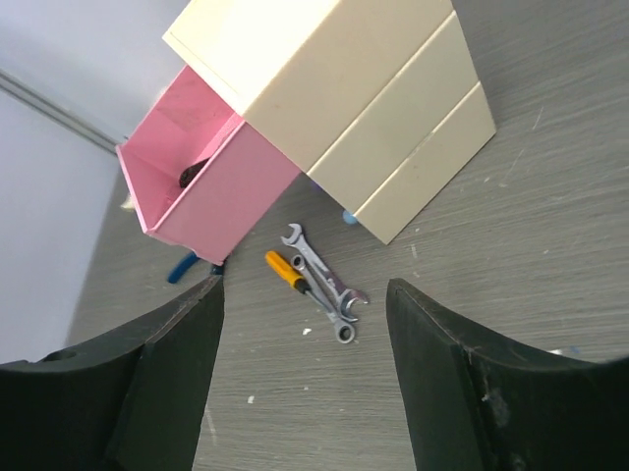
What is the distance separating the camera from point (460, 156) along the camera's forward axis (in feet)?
1.310

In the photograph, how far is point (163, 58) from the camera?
762 millimetres

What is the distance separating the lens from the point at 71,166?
898 mm

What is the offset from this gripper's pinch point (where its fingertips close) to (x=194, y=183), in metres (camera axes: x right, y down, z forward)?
(-0.079, -0.057, 0.121)

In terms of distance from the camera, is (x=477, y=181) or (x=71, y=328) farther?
(x=71, y=328)

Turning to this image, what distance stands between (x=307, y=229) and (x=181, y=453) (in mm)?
416

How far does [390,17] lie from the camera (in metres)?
0.267

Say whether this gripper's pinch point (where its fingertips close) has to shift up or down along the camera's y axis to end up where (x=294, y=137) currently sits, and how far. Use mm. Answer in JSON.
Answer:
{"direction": "up", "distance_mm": 94}

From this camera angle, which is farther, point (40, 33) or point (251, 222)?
point (40, 33)

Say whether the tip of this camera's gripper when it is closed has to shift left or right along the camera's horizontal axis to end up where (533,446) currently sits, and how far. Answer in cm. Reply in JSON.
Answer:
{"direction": "right", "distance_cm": 3.6}

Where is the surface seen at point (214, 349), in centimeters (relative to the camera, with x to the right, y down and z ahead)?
(-3.4, 3.9, 13.8)

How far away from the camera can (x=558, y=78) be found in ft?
1.293

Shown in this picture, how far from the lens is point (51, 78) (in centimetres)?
82.2

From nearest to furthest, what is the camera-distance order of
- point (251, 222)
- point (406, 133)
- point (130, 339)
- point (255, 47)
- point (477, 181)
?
point (130, 339), point (255, 47), point (251, 222), point (406, 133), point (477, 181)

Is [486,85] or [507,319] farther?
[486,85]

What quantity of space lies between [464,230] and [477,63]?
21.9 centimetres

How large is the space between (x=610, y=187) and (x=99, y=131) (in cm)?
102.6

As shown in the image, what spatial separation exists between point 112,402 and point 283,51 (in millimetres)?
244

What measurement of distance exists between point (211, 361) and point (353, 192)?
246mm

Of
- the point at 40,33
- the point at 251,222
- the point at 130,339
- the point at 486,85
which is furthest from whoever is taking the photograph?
the point at 40,33

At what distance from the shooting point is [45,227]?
826 millimetres

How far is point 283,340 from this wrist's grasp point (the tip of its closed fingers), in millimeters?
333

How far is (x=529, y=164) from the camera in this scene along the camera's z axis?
14.86 inches

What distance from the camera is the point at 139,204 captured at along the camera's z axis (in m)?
0.296

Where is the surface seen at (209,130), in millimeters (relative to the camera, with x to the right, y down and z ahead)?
(-105, -115, 406)

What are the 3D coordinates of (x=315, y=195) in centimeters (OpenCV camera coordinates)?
(0.9, -6.0, 52.7)

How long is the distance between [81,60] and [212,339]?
2.858 ft
